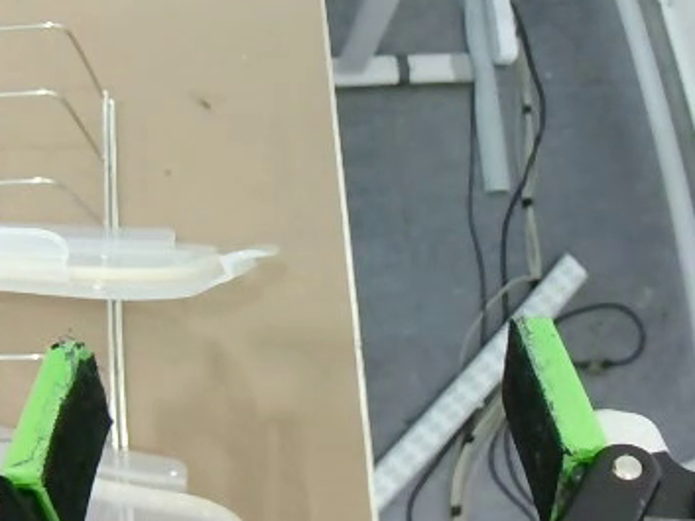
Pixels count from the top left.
Pixel x=367, y=508 vs pixel x=491, y=466: is the first one farther from the camera?
no

farther from camera: pixel x=660, y=48 or pixel x=233, y=407? Reply in plain English.
Pixel x=660, y=48 is further.

Tell me the distance from the viewpoint to pixel x=544, y=124. A rough figure will do. Reply in plain English.
It's roughly 1.6 m from the lens.

What depth would a depth sensor at the camera report for pixel x=615, y=307? A rough figure will do. Reply in plain English.
That's 1.5 m.

Is pixel x=617, y=113 at less than 3 m from the camera?
yes

